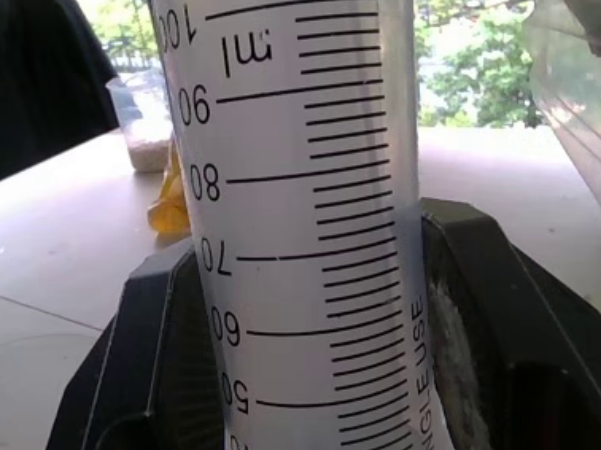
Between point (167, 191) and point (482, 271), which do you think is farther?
point (167, 191)

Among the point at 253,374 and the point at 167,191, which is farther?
the point at 167,191

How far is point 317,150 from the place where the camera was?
76 mm

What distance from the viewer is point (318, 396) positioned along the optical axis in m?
0.083

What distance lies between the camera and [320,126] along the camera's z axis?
75 millimetres

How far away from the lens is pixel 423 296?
8.7cm

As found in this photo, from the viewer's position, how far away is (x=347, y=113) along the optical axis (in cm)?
7.5

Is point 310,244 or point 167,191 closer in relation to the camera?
point 310,244

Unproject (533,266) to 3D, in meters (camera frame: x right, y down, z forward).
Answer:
(0.027, 0.005, 0.075)

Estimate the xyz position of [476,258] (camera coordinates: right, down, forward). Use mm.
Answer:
(20, 4, 74)

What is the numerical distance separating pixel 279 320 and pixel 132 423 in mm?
26

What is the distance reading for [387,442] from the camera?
3.43 inches

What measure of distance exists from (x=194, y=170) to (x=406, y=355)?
3.7 centimetres

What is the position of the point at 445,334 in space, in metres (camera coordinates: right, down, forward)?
(0.019, 0.014, 0.083)

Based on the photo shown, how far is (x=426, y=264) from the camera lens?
0.284 ft

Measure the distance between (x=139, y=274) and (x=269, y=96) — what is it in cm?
2.9

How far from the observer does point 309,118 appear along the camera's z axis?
2.94 inches

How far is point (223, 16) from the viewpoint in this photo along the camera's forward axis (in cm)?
7.4

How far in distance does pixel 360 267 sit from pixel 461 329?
1.4 cm
